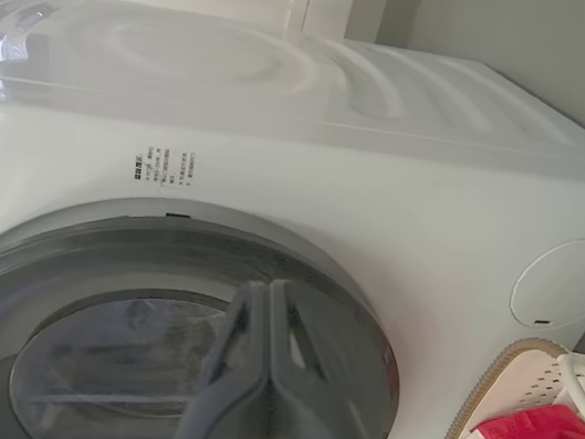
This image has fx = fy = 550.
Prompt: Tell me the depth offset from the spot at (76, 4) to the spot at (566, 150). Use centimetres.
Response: -7.8

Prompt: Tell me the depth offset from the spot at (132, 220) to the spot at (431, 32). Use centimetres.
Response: 54.2

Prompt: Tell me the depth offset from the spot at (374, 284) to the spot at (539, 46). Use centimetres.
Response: 19.5

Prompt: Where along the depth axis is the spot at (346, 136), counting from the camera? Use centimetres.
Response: 41.9

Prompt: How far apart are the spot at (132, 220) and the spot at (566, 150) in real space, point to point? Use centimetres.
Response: 37.4

